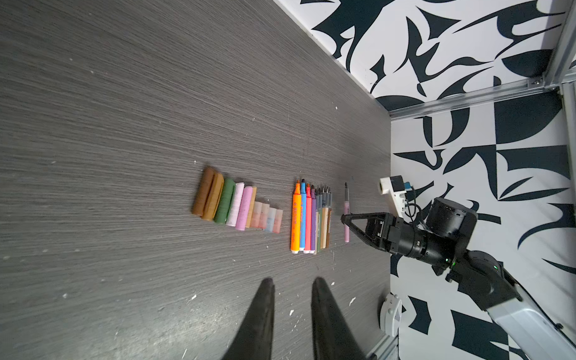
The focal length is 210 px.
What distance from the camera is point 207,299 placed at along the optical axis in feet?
0.913

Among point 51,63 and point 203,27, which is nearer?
point 51,63

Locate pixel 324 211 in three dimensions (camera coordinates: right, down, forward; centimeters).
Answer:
(8.0, 6.2, 45.2)

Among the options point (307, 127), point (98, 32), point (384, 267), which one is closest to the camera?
point (98, 32)

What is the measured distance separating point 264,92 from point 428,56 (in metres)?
0.482

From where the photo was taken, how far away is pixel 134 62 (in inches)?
8.77

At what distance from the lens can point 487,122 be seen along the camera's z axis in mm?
661

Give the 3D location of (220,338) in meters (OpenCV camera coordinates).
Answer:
(-0.090, 0.197, 0.290)

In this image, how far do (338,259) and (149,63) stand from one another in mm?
489

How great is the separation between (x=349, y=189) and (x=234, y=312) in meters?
0.381

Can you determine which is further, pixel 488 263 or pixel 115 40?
pixel 488 263

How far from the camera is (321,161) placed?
0.466 metres

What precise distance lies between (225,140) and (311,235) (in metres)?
0.234

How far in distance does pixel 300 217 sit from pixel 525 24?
24.14 inches

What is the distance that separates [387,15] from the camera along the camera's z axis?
429 mm

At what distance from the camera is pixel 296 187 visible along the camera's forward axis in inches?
15.47

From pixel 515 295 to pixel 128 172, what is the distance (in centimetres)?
54.8

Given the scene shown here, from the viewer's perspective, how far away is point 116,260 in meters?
0.213

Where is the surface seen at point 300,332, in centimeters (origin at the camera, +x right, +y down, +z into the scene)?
(2.4, 26.6, 40.4)

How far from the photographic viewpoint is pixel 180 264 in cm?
25.5

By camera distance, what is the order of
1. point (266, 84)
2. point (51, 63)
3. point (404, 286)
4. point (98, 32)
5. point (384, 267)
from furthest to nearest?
point (404, 286)
point (384, 267)
point (266, 84)
point (98, 32)
point (51, 63)

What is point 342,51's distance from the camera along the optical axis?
0.536 meters

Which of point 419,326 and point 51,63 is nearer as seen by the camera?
point 51,63
